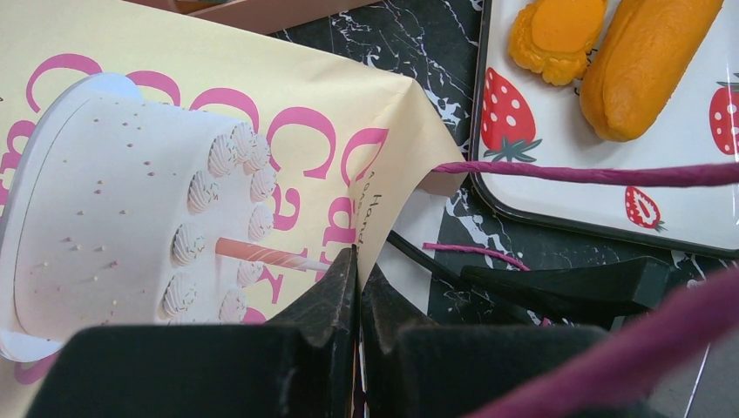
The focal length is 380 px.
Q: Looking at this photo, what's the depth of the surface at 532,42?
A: About 298 mm
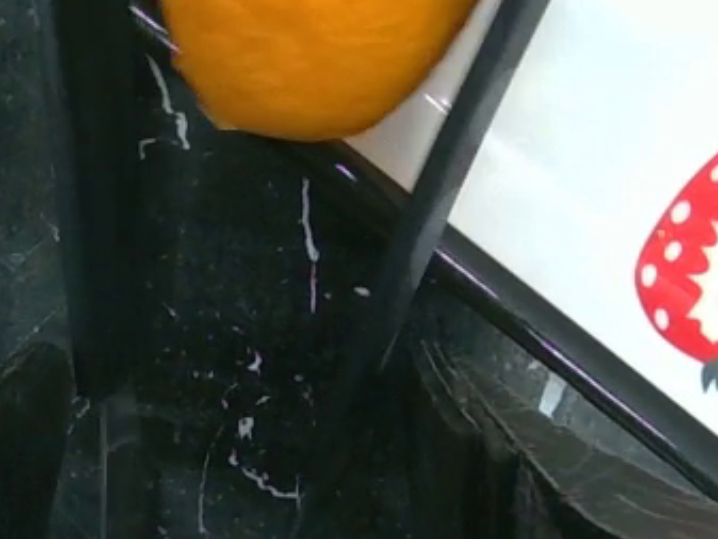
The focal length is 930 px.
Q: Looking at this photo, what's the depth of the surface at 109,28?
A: About 165 mm
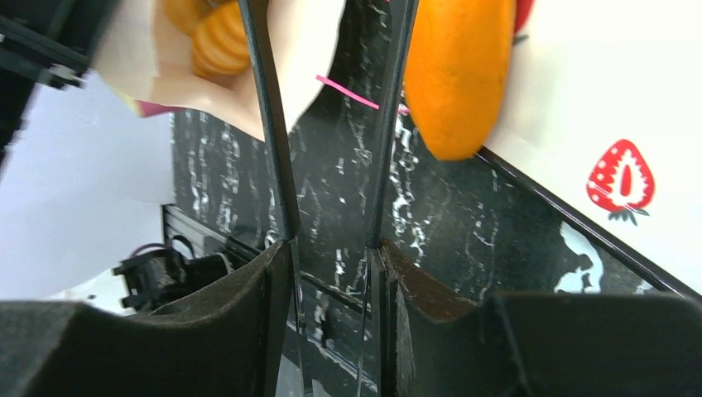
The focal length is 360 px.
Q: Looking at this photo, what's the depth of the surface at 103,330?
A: About 36 mm
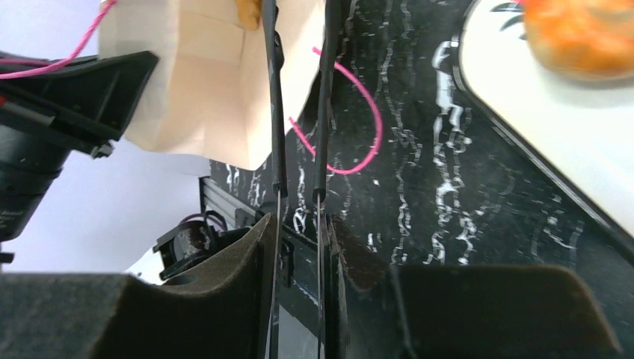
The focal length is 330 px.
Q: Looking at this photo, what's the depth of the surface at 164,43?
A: About 286 mm
